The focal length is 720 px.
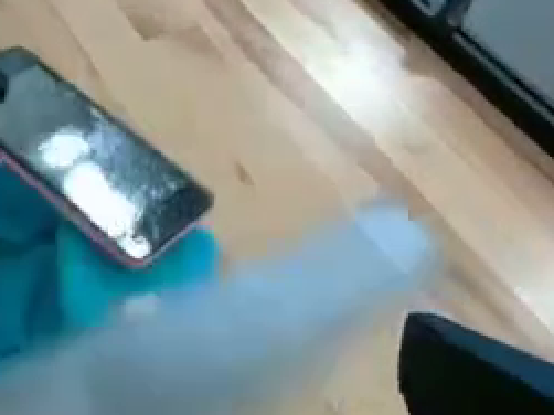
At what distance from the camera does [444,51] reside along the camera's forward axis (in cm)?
58.0

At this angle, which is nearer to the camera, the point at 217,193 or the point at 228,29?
the point at 217,193

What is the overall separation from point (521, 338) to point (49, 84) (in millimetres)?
303

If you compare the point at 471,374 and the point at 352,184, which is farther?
the point at 352,184

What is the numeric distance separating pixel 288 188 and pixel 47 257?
0.17 m

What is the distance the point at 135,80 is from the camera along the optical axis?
50.5cm

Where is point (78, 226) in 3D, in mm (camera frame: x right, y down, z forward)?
(-101, 9, 354)

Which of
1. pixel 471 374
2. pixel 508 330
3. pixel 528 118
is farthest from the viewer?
pixel 528 118

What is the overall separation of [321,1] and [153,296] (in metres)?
0.33

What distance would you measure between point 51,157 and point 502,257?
0.28 meters

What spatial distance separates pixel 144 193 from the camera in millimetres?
376

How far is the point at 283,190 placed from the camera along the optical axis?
468 millimetres

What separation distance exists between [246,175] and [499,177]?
0.17m

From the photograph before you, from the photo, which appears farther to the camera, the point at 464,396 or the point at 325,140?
the point at 325,140

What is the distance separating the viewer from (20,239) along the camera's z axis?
1.261 feet

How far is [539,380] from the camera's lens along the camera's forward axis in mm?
89

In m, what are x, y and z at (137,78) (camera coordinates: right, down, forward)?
(-0.099, -0.092, 0.507)

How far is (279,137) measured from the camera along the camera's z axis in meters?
0.50

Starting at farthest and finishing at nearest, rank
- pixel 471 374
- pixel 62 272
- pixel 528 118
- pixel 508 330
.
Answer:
1. pixel 528 118
2. pixel 508 330
3. pixel 62 272
4. pixel 471 374

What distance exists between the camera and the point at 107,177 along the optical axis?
1.216 ft

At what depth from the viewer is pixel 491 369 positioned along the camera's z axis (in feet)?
0.30

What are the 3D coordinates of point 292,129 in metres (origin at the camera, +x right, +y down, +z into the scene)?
(0.008, -0.053, 0.505)
